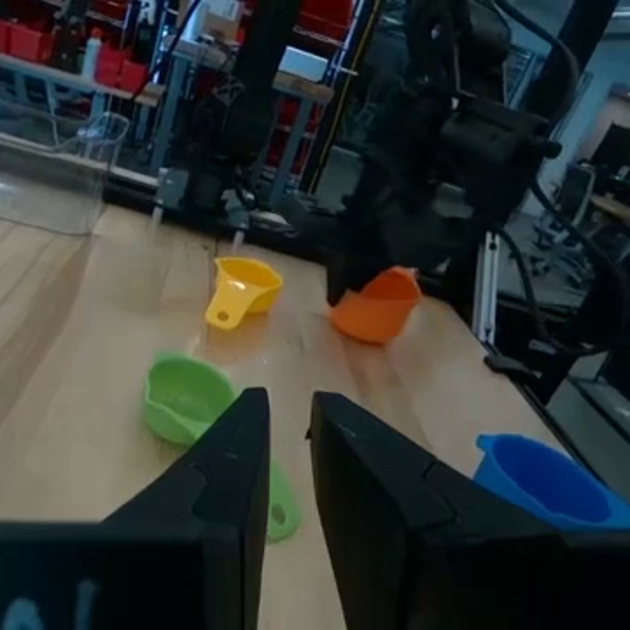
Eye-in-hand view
(1) On which side of the yellow cup near (245, 294) does the gripper appear in the picture, right or left?
Solution: right
(2) Tell me if the blue cup near (548, 489) is up or down from the yellow cup near (245, 294) in this photo.
Solution: down
(3) Which side is the yellow cup near (245, 294) on compared to the blue cup near (548, 489) in the image, right or left?
Solution: left
(4) fingertips short of the yellow cup near (245, 294) after moving the gripper 200mm forward?
Solution: yes
(5) Moving the gripper 100mm ahead, are its fingertips left short of the blue cup near (548, 489)?
Solution: yes
